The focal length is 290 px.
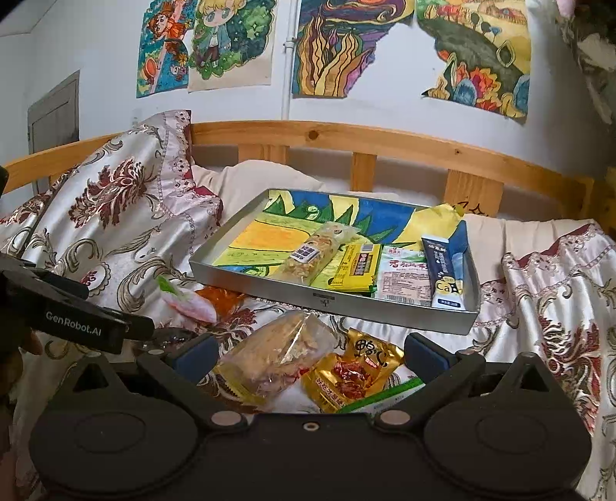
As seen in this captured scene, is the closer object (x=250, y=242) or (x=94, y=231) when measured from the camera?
(x=94, y=231)

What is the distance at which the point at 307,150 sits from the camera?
0.57 meters

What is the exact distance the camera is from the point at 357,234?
44.9cm

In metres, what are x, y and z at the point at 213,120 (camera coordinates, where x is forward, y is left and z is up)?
(0.651, 0.256, 0.377)

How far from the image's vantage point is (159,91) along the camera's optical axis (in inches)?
25.64

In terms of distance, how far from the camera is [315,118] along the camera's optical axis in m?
0.58

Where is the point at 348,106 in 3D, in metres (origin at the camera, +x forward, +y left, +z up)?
(0.545, -0.078, 0.339)

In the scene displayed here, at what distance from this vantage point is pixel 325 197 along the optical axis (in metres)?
0.51

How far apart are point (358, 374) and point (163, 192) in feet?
1.54

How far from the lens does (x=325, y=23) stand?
1.523 feet

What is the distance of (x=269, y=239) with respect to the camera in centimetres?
44.4

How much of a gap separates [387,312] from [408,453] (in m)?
0.25

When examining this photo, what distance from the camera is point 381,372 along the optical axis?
0.24 metres

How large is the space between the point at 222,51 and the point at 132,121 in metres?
0.41

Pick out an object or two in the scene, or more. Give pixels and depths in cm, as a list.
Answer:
- gold-red pack (354, 374): 23.5 cm
- silver tray (327, 305): 30.7 cm

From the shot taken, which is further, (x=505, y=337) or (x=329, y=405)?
(x=505, y=337)

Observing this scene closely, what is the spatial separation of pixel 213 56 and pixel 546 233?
829 mm

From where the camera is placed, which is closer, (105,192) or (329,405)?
(329,405)
